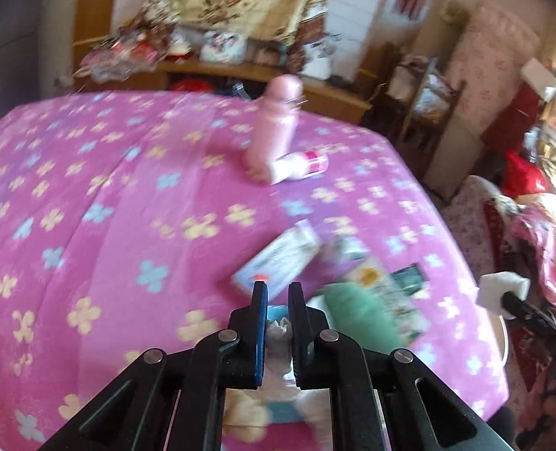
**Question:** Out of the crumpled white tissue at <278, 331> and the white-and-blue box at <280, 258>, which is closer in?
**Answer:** the crumpled white tissue

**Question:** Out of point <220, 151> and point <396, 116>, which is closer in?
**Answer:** point <220, 151>

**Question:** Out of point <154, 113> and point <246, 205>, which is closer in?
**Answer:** point <246, 205>

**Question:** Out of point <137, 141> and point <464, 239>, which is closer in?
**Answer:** point <137, 141>

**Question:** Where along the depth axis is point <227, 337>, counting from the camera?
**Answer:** roughly 7.2 centimetres

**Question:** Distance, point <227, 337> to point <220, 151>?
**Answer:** roughly 41.7 centimetres

